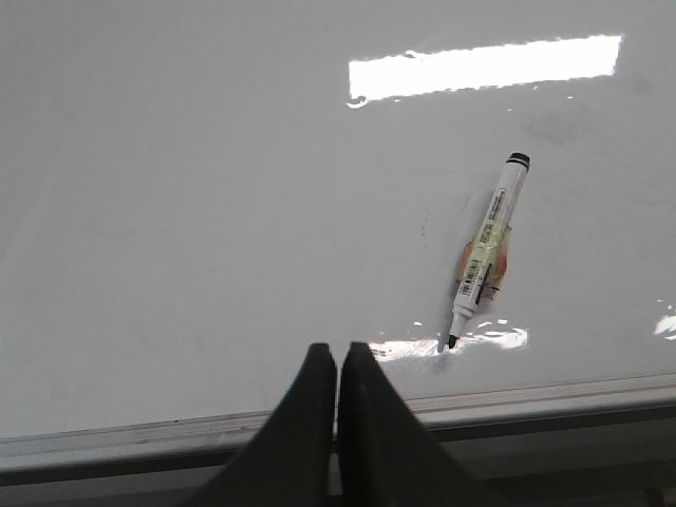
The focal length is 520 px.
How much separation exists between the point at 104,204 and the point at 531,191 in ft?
0.980

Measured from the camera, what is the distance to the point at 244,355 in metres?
0.331

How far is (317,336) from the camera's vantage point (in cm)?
33.6

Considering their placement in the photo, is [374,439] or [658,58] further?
[658,58]

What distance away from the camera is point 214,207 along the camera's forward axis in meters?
0.361

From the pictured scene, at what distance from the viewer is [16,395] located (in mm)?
322

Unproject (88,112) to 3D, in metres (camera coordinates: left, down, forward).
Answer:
(0.183, -0.088, 0.383)

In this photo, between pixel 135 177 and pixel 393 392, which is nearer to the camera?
pixel 393 392

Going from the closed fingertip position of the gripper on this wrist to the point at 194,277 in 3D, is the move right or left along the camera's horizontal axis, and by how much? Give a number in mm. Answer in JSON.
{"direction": "left", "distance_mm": 95}

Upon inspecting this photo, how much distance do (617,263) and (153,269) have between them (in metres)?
0.312

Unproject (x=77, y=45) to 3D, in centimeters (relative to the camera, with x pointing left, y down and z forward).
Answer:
(20.0, -14.3, 40.2)

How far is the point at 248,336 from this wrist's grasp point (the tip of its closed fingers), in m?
0.229

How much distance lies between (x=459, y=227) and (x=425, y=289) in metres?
0.051

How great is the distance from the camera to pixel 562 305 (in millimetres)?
347

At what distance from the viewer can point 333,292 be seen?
345 mm

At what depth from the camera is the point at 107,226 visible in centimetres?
35.6

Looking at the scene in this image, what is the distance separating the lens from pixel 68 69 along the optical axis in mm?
395

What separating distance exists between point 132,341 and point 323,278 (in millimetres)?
128

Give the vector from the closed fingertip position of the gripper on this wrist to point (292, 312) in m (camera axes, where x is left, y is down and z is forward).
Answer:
(0.030, 0.019, 0.224)

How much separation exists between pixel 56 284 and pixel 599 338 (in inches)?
13.97

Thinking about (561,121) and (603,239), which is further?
(561,121)

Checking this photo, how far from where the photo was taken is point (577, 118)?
1.277 feet

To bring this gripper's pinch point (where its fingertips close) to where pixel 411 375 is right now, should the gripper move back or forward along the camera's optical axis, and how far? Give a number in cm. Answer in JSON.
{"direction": "forward", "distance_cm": 21.5}

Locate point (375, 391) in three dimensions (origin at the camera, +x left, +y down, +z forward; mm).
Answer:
(-6, 28, 91)

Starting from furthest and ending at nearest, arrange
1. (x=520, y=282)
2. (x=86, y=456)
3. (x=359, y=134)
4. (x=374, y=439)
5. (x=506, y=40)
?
1. (x=506, y=40)
2. (x=359, y=134)
3. (x=520, y=282)
4. (x=86, y=456)
5. (x=374, y=439)

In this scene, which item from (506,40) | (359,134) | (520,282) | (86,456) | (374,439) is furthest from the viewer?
(506,40)

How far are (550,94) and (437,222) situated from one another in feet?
0.449
